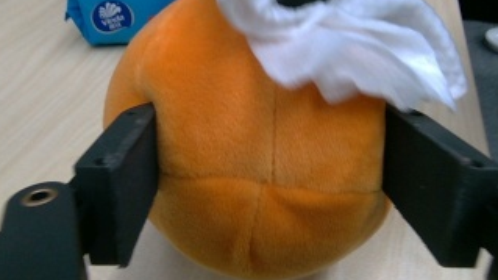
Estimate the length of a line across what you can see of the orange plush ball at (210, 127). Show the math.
True span ≈ 8.7 cm
Edge pixels: (117, 65), (370, 234)
Apparent span = sqrt((370 - 117)^2 + (234 - 65)^2) = 304 px
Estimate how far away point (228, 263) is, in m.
0.088
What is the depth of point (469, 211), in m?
0.068
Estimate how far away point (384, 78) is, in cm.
8.9
